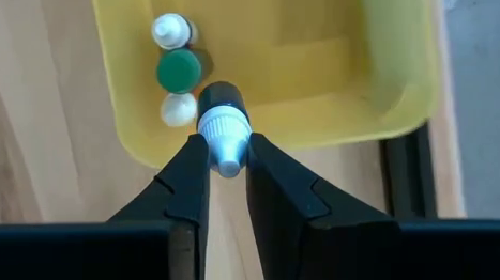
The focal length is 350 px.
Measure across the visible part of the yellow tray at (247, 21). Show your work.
Actual size ≈ 13.1 cm
Opposite edges: (101, 36), (430, 3)
Apparent size = √((430 - 101)² + (36 - 3)²) = 331 px
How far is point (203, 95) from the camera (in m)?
0.123
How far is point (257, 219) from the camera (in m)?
0.090
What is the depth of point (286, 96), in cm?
20.2
